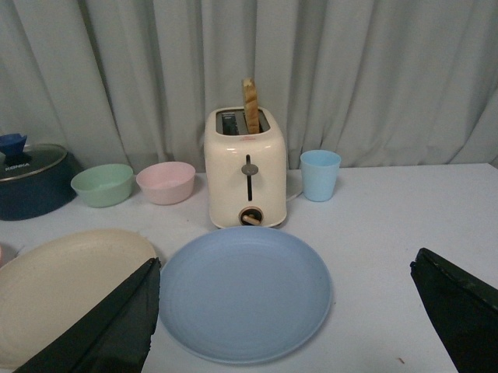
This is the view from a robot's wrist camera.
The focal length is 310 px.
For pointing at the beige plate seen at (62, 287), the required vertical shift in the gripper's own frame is down.
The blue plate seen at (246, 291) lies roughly 0.34 metres from the fingertips.
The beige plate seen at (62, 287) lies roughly 0.45 metres from the fingertips.
